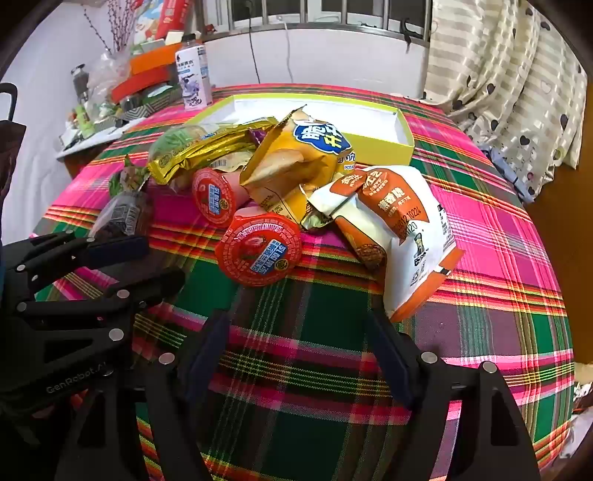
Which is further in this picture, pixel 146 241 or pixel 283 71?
pixel 283 71

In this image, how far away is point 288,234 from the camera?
0.123 m

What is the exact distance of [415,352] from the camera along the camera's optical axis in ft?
0.245

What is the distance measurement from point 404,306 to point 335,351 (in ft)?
0.141

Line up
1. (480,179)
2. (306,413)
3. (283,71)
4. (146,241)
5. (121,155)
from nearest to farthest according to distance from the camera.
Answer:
(306,413) < (146,241) < (480,179) < (121,155) < (283,71)

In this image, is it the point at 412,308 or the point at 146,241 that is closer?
the point at 412,308

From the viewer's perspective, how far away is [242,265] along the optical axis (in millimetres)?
123

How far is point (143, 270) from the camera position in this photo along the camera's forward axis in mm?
144

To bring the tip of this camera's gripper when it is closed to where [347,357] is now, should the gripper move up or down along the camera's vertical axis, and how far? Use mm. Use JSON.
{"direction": "down", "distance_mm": 19}

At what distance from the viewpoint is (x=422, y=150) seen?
0.837ft

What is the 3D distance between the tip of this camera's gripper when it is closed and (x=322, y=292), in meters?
0.020

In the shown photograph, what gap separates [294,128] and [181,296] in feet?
0.419

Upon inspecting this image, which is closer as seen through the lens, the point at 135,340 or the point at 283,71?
the point at 135,340

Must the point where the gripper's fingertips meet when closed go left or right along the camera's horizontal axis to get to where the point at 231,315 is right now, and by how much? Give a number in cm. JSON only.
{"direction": "left", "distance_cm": 3.8}

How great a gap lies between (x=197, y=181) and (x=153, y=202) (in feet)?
0.251

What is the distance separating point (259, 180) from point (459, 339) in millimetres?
149

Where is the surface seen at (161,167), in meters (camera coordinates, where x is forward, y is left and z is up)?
(0.156, 0.112, 0.070)

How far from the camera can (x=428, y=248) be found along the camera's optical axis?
0.324ft

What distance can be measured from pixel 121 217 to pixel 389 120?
1.195 ft

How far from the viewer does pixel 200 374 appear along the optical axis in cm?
7.0

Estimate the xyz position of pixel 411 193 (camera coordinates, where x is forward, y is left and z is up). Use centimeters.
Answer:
(10.1, -5.8, 2.9)

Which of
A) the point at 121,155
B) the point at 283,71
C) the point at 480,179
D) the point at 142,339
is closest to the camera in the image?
the point at 142,339

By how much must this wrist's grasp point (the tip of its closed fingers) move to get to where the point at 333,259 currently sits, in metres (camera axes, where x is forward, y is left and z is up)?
(0.019, -0.023, 0.032)

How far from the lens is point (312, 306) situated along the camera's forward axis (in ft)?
0.420

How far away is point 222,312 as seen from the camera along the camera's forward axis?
0.326ft

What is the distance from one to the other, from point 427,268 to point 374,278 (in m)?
0.039

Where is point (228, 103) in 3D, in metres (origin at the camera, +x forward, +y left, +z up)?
(0.315, 0.114, 0.251)
